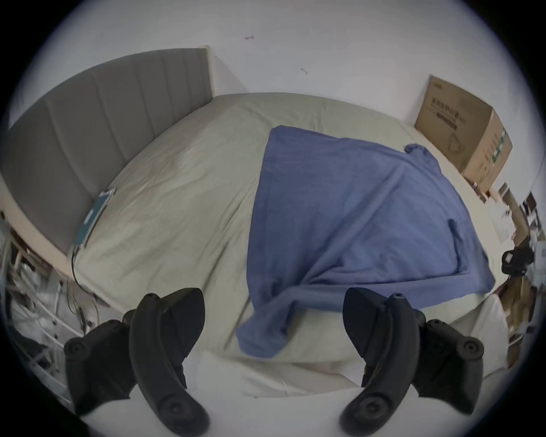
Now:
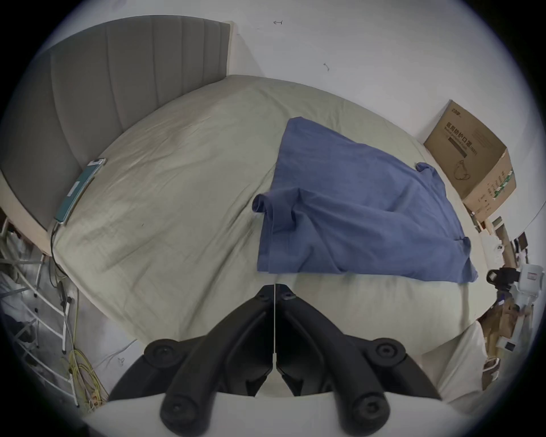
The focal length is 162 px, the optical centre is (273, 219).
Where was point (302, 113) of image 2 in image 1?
[284, 121]
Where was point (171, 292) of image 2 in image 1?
[178, 285]
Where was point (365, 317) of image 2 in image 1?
hidden
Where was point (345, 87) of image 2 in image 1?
[326, 87]
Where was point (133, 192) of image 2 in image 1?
[143, 212]
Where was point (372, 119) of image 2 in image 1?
[356, 112]
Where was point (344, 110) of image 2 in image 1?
[327, 110]
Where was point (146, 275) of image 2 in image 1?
[158, 275]
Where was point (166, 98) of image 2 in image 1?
[160, 128]
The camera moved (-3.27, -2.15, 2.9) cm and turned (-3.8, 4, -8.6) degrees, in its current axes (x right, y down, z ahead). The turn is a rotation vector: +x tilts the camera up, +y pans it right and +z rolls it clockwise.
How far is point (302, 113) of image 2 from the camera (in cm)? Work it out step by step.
Match in image 1: (284, 121)
Lens distortion: too large to triangulate
Estimated depth ≈ 41.1 cm
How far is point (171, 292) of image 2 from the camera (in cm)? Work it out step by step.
Match in image 1: (178, 285)
Lens distortion: too large to triangulate
Estimated depth ≈ 12.8 cm
